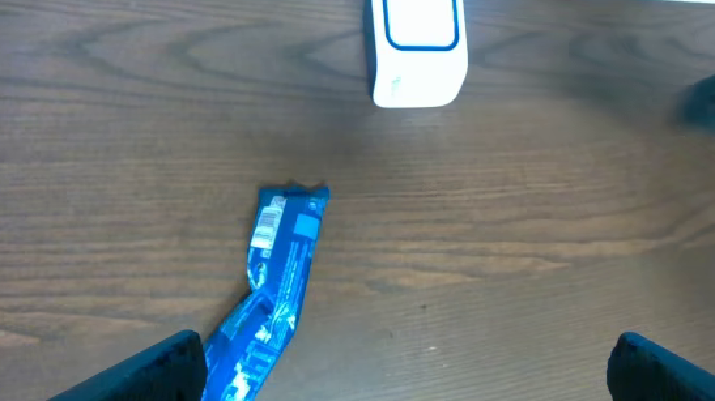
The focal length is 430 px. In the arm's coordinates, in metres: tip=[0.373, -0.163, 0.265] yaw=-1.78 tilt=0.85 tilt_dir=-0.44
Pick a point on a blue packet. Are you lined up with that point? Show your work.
Blue packet: pixel (246, 346)
Spot straight below the gripper: (316, 364)
Gap right in the picture ~ -0.053 m
Gap up in the picture ~ 0.011 m
Picture right, in the arm's axes = (cos(yaw), sin(yaw)) = (cos(-1.78), sin(-1.78)) = (-0.208, -0.978)
Picture up, in the arm's axes = (-sin(yaw), cos(yaw)) = (0.978, -0.208)
Move = gap right * picture right + gap up * picture up = -0.053 * (-0.208, -0.978) + 0.011 * (0.978, -0.208) = (0.022, 0.050) m
Goal = tip + move = (0.373, -0.163) + (0.022, 0.050) = (0.395, -0.113) m
Length of the move = sqrt(0.022**2 + 0.050**2) = 0.055 m
Lined up (within 0.02 m)? 0.055 >= 0.02, so no
